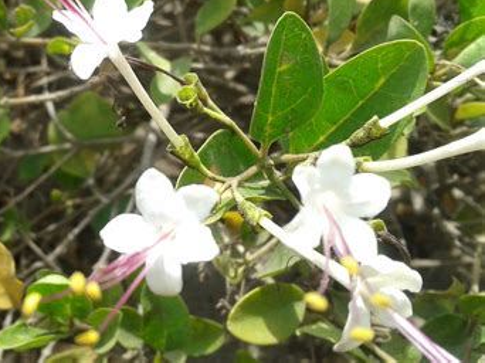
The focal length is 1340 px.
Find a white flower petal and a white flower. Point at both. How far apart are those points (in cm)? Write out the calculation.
White flower petal: pixel (128, 234), depth ≈ 25.0 cm
White flower: pixel (165, 230), depth ≈ 25.1 cm
Offset in the image plane ≈ 0.7 cm
Depth offset = 25.1 − 25.0 = 0.1 cm
Distance = √(offset in the image plane² + depth offset²) = √(0.7² + 0.1²) = 0.7 cm
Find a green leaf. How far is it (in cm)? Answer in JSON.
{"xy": [365, 95], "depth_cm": 27.5}
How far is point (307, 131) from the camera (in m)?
0.28
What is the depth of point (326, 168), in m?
0.24
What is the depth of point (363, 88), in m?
0.28
